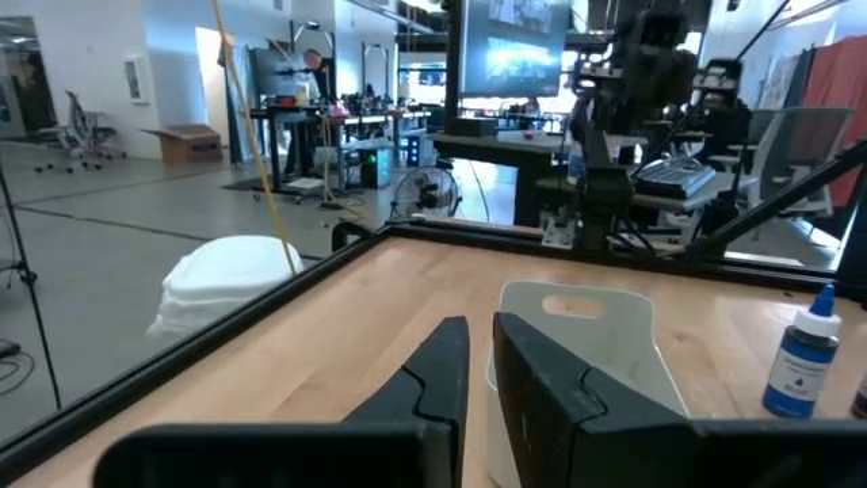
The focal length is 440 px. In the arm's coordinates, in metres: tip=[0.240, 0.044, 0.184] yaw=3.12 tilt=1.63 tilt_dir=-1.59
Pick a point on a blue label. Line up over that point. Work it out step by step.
Blue label: pixel (806, 351)
Where the gripper would land: below the image
Error right in the image ≈ 0.298 m
Error up in the image ≈ 0.216 m
Image right, in the arm's axes = (cos(yaw), sin(yaw)) = (cos(3.12), sin(3.12)) = (-1.000, 0.022)
Image up, in the arm's axes = (-sin(yaw), cos(yaw)) = (-0.022, -1.000)
Move = error right · image right + error up · image up = 0.298 · (-1.000, 0.022) + 0.216 · (-0.022, -1.000) = (-0.303, -0.209) m
Target = tip + move = (0.240, 0.044) + (-0.303, -0.209) = (-0.063, -0.165) m
Length of the move = √((-0.303)² + (-0.209)²) = 0.368 m
Lined up already (within 0.02 m)? 0.368 ≥ 0.02, so no
